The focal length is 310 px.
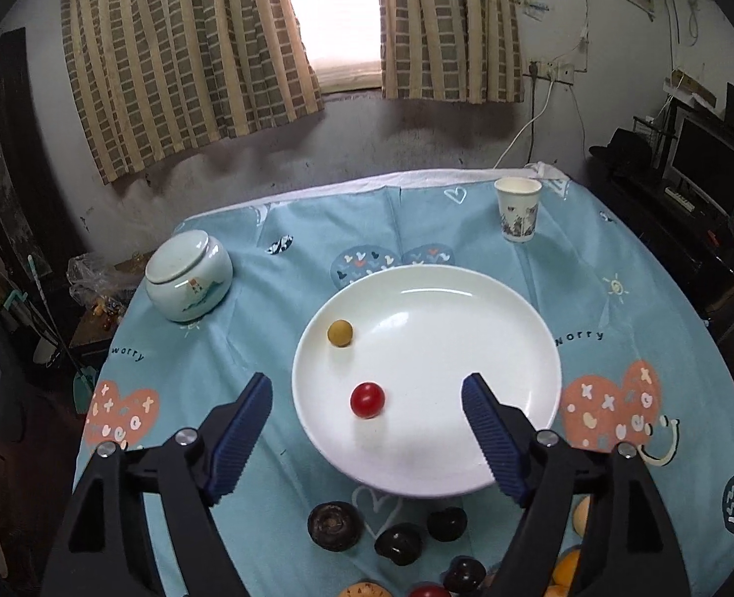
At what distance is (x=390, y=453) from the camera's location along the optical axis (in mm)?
238

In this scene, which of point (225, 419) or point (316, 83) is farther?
point (316, 83)

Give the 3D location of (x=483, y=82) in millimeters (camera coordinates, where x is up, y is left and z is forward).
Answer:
(617, -335, 666)

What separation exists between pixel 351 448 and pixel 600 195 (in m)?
1.46

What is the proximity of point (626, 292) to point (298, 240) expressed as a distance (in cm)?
49.9

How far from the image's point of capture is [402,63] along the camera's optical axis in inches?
26.56

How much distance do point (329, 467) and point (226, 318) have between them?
9.35 inches

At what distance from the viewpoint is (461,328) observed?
1.050 ft

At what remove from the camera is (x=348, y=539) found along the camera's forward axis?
18.2cm

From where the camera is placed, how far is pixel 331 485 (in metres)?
0.23

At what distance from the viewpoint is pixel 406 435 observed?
24.8 centimetres

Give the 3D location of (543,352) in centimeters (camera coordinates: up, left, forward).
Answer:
(-5.4, -17.4, 26.1)

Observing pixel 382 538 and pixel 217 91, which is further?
pixel 217 91

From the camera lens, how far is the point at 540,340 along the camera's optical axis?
270mm

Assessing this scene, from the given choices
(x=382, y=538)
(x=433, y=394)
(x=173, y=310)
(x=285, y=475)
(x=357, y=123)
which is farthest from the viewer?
(x=357, y=123)

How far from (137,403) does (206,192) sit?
934 millimetres

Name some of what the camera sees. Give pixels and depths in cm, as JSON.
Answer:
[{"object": "white plate", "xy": [465, 452], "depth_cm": 22.8}, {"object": "paper cup", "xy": [518, 208], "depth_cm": 37.6}, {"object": "lidded jar", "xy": [189, 276], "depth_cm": 34.1}, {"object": "desk", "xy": [317, 259], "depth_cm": 42.7}, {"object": "red cherry tomato", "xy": [367, 400], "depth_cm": 25.0}, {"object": "small yellow fruit", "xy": [340, 333], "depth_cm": 31.1}]

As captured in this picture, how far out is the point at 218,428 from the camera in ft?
0.25
